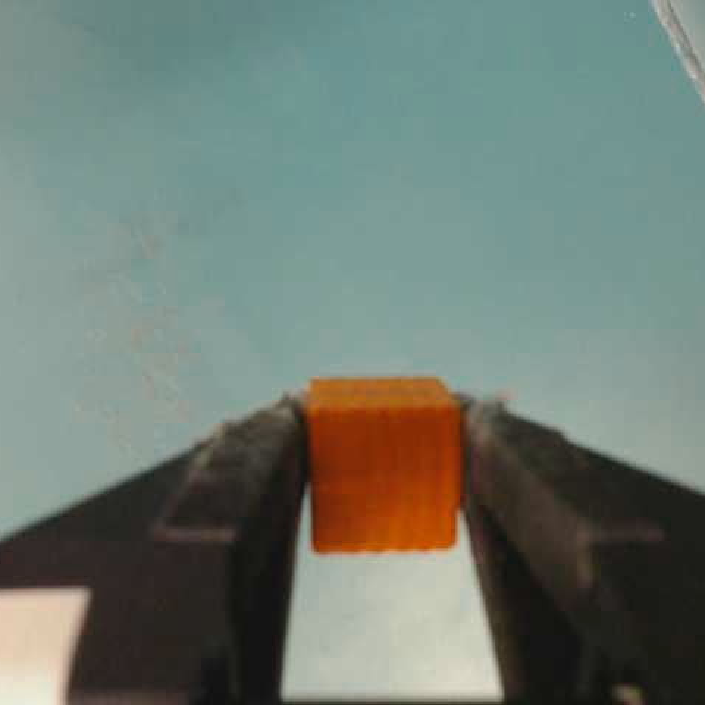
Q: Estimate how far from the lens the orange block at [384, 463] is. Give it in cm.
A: 14 centimetres
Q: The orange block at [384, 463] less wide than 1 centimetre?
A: nope
